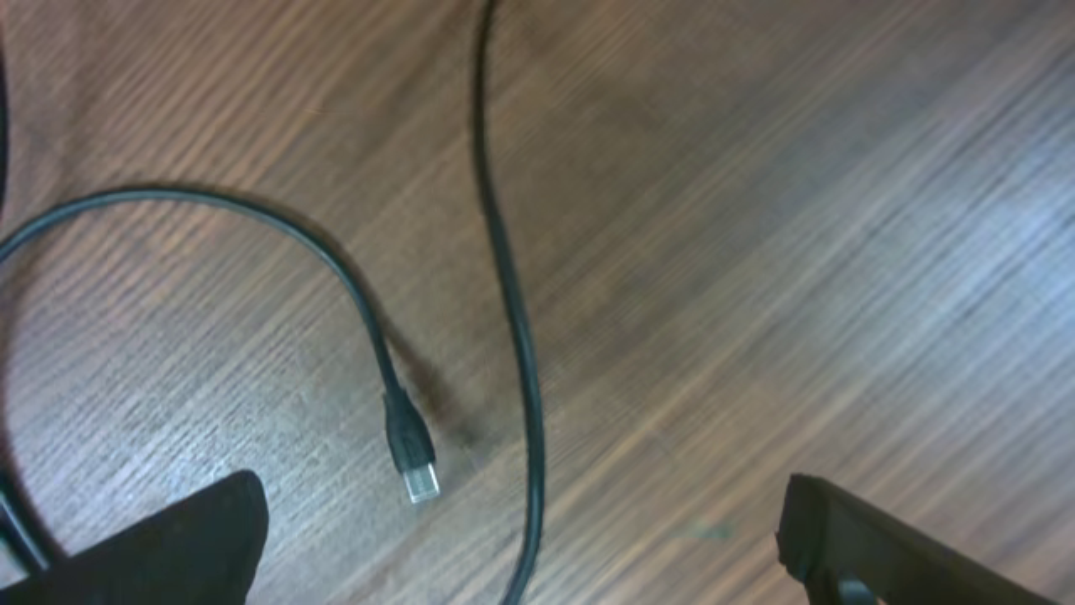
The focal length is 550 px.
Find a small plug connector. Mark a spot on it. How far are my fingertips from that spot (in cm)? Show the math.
Where the fingertips would meet: pixel (531, 501), depth: about 9.5 cm
Small plug connector: pixel (405, 426), depth: about 14.5 cm
Forward = object depth - fingertip depth = 14.5 - 9.5 = 5.0 cm
Right of the fingertips: about -3.4 cm
Down from the fingertips: about -0.2 cm
Straight-line distance = sqrt(forward^2 + right^2 + down^2) = sqrt(5.0^2 + (-3.4)^2 + (-0.2)^2) = 6.0 cm
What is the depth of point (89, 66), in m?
0.142
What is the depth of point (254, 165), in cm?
14.5
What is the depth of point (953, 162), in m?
0.143
